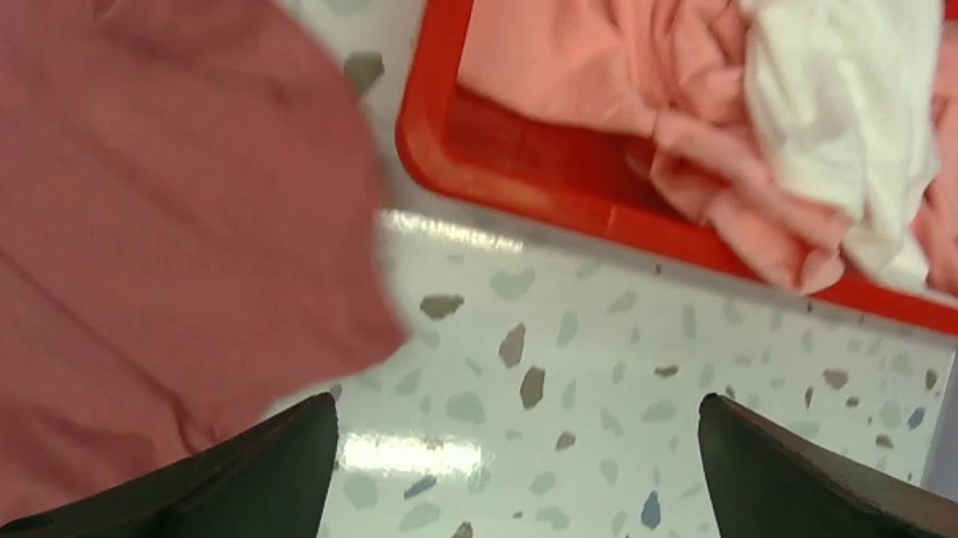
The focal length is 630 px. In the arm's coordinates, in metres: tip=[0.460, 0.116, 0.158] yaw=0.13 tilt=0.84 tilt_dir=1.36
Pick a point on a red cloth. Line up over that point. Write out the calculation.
Red cloth: at (193, 177)
Spot straight below the gripper: (409, 347)
Offset right in the picture: about -0.083 m
Offset up in the picture: about 0.068 m
Picture right, in the arm's axes = (cos(yaw), sin(yaw)) = (cos(0.13), sin(0.13)) = (0.992, 0.130)
Picture up, in the arm's axes = (-sin(yaw), cos(yaw)) = (-0.130, 0.992)
Move = offset right * picture right + offset up * picture up = -0.083 * (0.992, 0.130) + 0.068 * (-0.130, 0.992) = (-0.091, 0.057) m
Goal = tip + move = (0.460, 0.116) + (-0.091, 0.057) = (0.369, 0.173) m
Length of the move = sqrt((-0.091)^2 + 0.057^2) = 0.107 m
Lined up before the move (within 0.02 m)? 0.107 >= 0.02, so no
